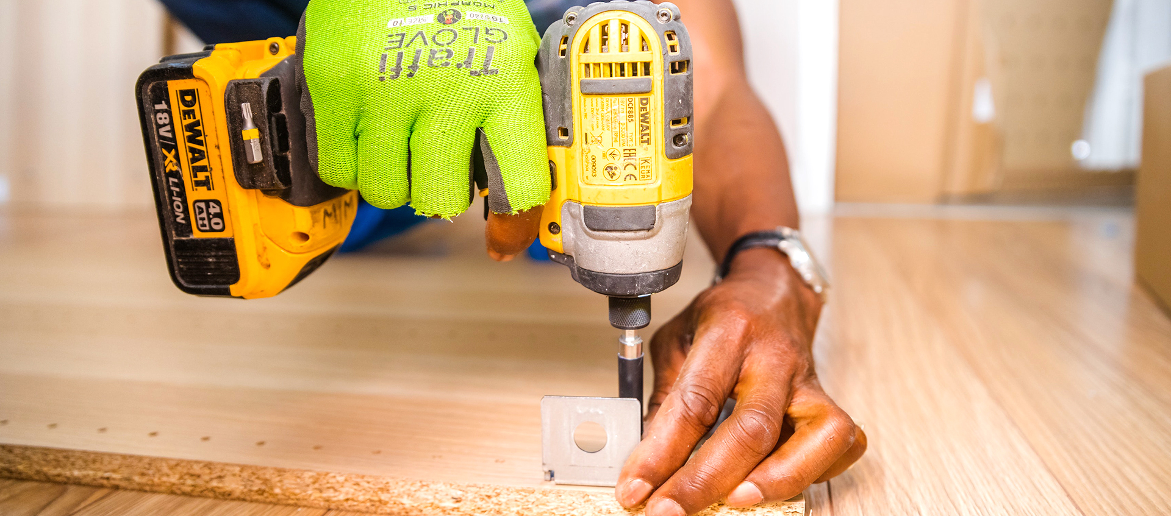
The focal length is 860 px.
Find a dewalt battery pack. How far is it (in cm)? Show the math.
Location: (236, 171)
Edge pixels: (204, 52), (269, 295)
Size in the image = √((269 - 204)² + (295 - 52)²) = 252 px
Actual size ≈ 11.7 cm
Distance = focal length · actual size / size in the image = 860 · 11.7 / 252 = 39.9 cm
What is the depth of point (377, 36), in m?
0.347
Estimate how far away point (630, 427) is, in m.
0.377
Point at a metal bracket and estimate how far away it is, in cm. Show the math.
Location: (568, 449)
Edge pixels: (541, 457), (641, 417)
Size in the image = √((641 - 541)² + (457 - 417)²) = 108 px
Actual size ≈ 4.8 cm
Distance = focal length · actual size / size in the image = 860 · 4.8 / 108 = 38.2 cm
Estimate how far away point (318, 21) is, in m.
0.361
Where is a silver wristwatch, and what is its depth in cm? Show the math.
Location: (790, 250)
Edge pixels: (732, 243), (824, 270)
Size in the image = √((824 - 732)² + (270 - 243)²) = 96 px
Actual size ≈ 5.6 cm
Distance = focal length · actual size / size in the image = 860 · 5.6 / 96 = 50.2 cm
